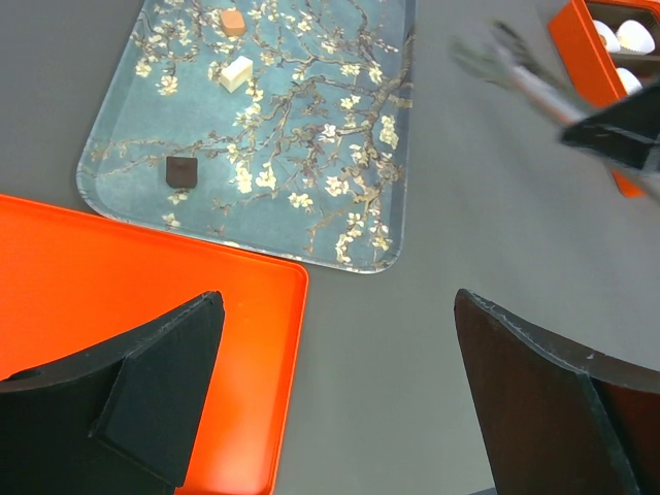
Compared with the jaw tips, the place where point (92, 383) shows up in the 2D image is lower.
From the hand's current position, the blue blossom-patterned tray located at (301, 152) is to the left.
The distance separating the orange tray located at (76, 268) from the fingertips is 28.0 centimeters.
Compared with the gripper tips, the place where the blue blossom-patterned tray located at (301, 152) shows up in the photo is higher.
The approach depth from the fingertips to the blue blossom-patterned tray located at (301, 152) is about 27.1 centimeters.
